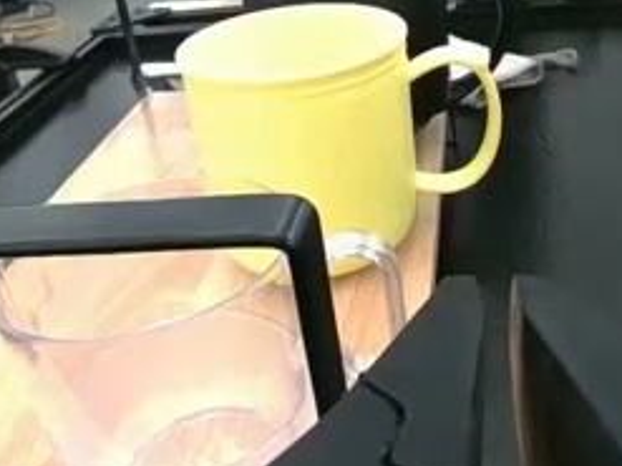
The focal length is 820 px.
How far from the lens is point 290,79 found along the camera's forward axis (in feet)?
0.928

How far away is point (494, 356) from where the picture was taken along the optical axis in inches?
13.22

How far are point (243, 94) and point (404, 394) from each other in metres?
0.227

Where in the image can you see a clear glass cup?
(152, 333)

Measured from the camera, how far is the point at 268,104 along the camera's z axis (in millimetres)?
288

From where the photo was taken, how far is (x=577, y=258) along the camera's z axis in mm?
385

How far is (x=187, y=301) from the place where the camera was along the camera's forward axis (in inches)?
8.58

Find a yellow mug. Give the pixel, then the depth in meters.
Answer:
(318, 122), 0.292 meters

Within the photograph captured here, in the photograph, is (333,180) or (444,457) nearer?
(444,457)

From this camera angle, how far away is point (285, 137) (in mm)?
294

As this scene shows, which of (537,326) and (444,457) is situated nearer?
(444,457)

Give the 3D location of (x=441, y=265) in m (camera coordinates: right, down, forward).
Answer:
(0.065, 0.016, 0.396)

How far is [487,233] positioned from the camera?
0.418 meters

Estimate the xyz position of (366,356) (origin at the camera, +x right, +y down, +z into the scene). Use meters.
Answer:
(0.020, 0.043, 0.288)

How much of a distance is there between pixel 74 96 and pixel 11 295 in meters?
0.516

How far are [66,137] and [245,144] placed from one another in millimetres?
360

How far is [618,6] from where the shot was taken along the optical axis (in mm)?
686

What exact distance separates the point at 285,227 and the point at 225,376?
11.6 cm

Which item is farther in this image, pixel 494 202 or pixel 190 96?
pixel 494 202
